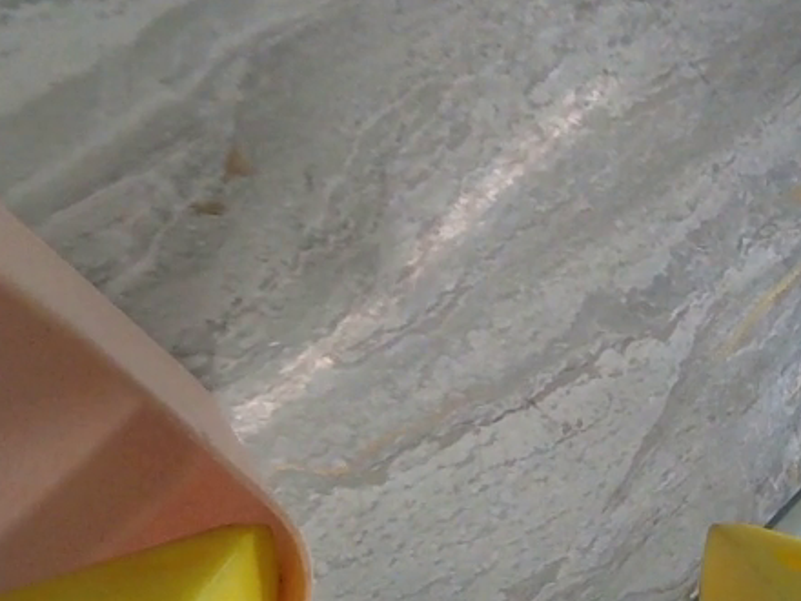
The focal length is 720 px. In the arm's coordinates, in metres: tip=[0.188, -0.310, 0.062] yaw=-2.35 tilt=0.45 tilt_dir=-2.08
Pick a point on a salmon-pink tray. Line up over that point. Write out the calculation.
Salmon-pink tray: pixel (17, 405)
Where the gripper would land: (381, 405)
Offset right in the picture ~ -0.056 m
Offset up in the picture ~ 0.017 m
Picture right, in the arm's axes = (cos(yaw), sin(yaw)) = (cos(-2.35), sin(-2.35)) = (-0.703, -0.711)
Picture up, in the arm's axes = (-sin(yaw), cos(yaw)) = (0.711, -0.703)
Move = offset right * picture right + offset up * picture up = -0.056 * (-0.703, -0.711) + 0.017 * (0.711, -0.703) = (0.051, 0.028) m
New position = tip + move = (0.188, -0.310) + (0.051, 0.028) = (0.239, -0.282) m
Distance to move = sqrt(0.051**2 + 0.028**2) = 0.058 m
Already lined up (within 0.02 m)? 0.058 >= 0.02, so no
